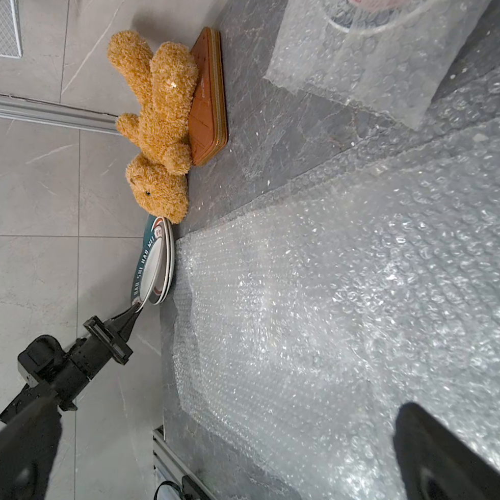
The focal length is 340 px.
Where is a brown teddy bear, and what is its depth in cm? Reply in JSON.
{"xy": [162, 77], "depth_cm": 50.9}
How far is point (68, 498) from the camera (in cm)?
71.8
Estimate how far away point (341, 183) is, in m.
0.322
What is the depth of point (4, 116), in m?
0.803
